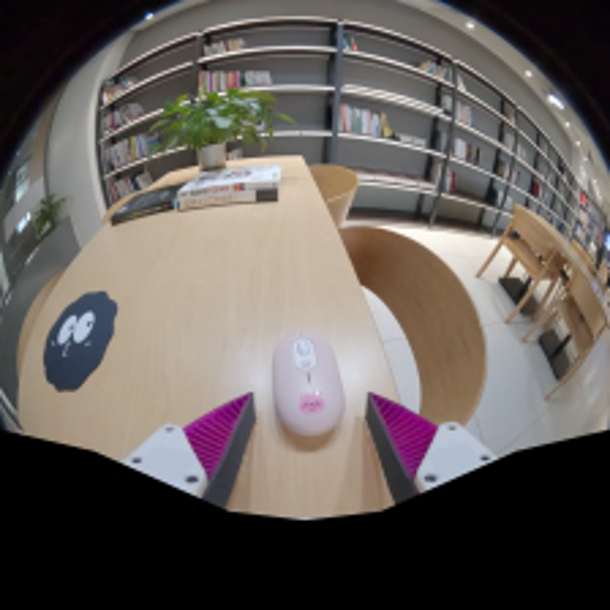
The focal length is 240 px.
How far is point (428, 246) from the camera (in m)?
1.938
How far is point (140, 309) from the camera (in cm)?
28.1
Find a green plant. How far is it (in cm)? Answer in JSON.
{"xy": [208, 118], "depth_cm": 47.5}
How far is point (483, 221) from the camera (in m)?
2.412
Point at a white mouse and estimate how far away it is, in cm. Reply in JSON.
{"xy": [309, 388], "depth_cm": 18.0}
